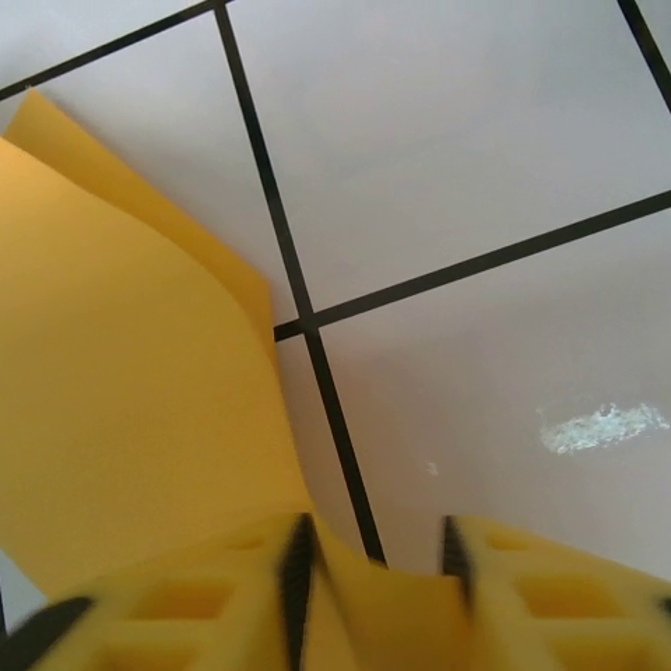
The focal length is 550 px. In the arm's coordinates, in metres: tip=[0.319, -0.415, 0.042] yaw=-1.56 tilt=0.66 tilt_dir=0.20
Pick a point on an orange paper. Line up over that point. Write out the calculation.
Orange paper: at (92, 350)
Where the gripper would land: (397, 514)
Error right in the image: about -0.079 m
Error up in the image: about 0.039 m
Image right, in the arm's axes = (cos(yaw), sin(yaw)) = (cos(-1.56), sin(-1.56)) = (0.011, -1.000)
Image up, in the arm's axes = (-sin(yaw), cos(yaw)) = (1.000, 0.011)
Move = error right * image right + error up * image up = -0.079 * (0.011, -1.000) + 0.039 * (1.000, 0.011) = (0.038, 0.079) m
Goal = tip + move = (0.319, -0.415) + (0.038, 0.079) = (0.357, -0.336) m
Distance to move = sqrt(0.038^2 + 0.079^2) = 0.088 m
Lined up before moving (within 0.02 m)? 0.088 >= 0.02, so no
